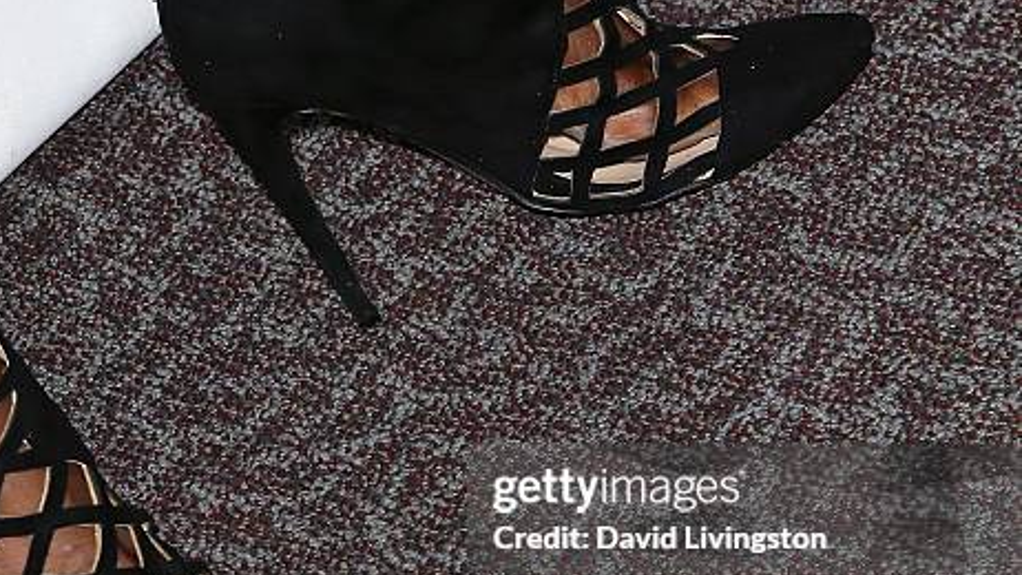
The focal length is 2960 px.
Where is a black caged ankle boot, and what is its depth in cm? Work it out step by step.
Pixel: (472, 60)
Edges: (160, 7), (817, 113)
Size in pixels = √((817 − 160)² + (113 − 7)²) = 665 px
True size ≈ 22.0 cm
Depth = focal length × true size ÷ size in pixels = 2960 × 22.0 ÷ 665 = 97.9 cm
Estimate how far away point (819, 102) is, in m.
1.034
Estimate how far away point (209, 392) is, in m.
1.035
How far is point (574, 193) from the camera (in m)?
1.016
